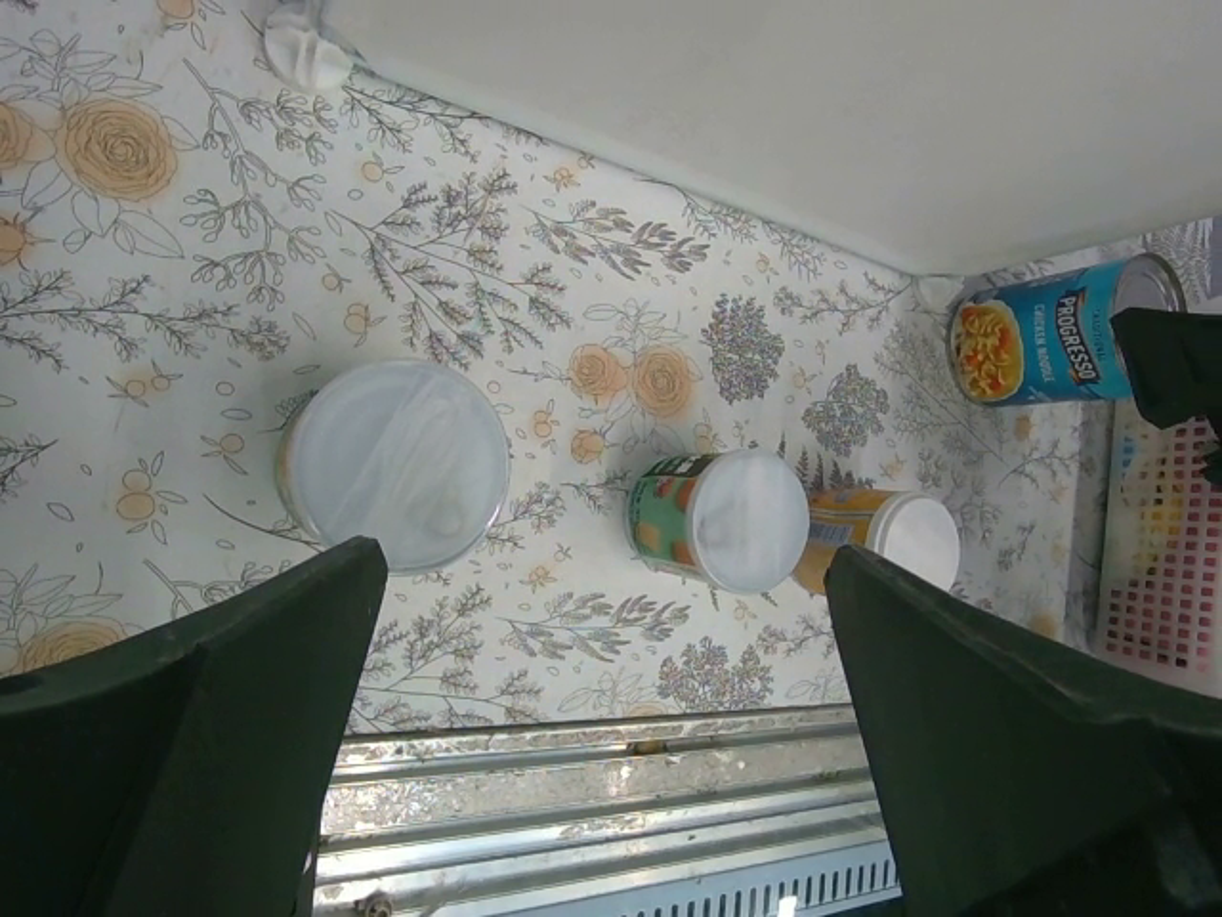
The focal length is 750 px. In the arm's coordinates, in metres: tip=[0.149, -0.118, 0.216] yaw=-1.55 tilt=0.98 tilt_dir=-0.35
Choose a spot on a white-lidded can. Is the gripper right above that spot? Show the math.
White-lidded can: at (396, 453)
Where the gripper would land: (429, 525)
Error right in the picture ≈ -0.013 m
Error up in the picture ≈ 0.025 m
Picture right, in the arm's axes = (cos(yaw), sin(yaw)) = (cos(-1.55), sin(-1.55)) = (0.021, -1.000)
Picture up, in the arm's axes = (-sin(yaw), cos(yaw)) = (1.000, 0.021)
Move = error right · picture right + error up · picture up = -0.013 · (0.021, -1.000) + 0.025 · (1.000, 0.021) = (0.025, 0.014) m
Goal = tip + move = (0.149, -0.118) + (0.025, 0.014) = (0.174, -0.104) m
Distance to move = √(0.025² + 0.014²) = 0.029 m
Lined up (within 0.02 m)? 0.029 ≥ 0.02, so no
